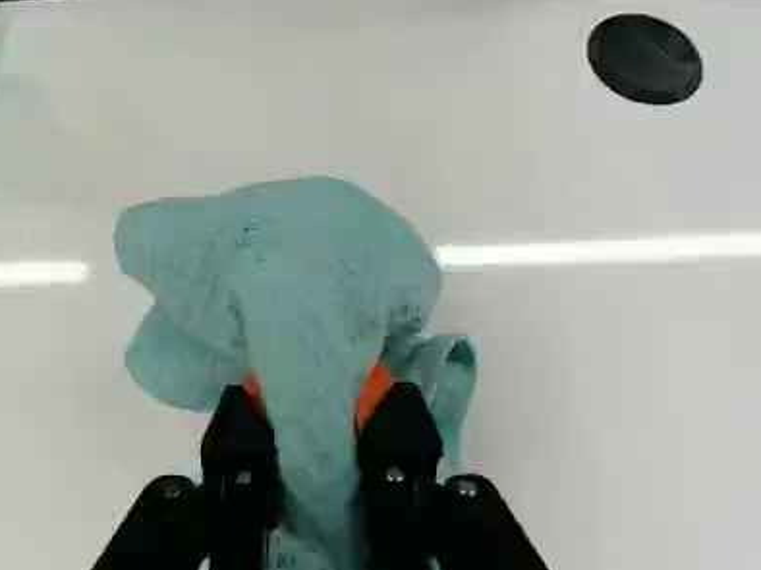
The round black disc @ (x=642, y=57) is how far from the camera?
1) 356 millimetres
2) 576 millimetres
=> 1) 356 millimetres
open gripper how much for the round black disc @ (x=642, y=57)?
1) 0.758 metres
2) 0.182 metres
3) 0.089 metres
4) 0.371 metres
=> 3) 0.089 metres
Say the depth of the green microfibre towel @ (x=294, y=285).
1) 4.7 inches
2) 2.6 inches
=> 1) 4.7 inches
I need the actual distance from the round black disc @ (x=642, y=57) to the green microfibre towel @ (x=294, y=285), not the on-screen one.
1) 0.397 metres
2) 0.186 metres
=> 1) 0.397 metres
